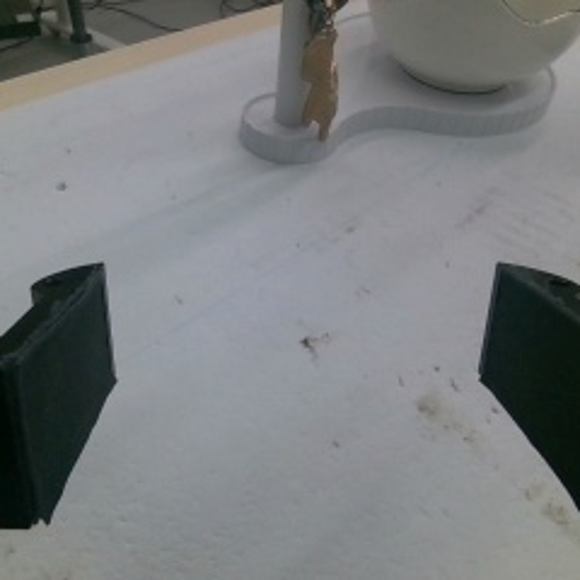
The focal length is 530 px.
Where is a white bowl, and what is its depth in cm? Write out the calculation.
Pixel: (470, 44)
Opposite edges: (383, 45), (569, 45)
Size in the image = 569 - 383 = 186 px
Physical size ≈ 10.7 cm
Depth = focal length × physical size / size in the image = 530 × 10.7 / 186 = 30.5 cm
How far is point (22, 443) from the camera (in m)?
0.071
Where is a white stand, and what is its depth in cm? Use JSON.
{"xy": [387, 102], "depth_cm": 32.3}
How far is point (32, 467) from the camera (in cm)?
7.3
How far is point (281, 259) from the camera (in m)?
0.242
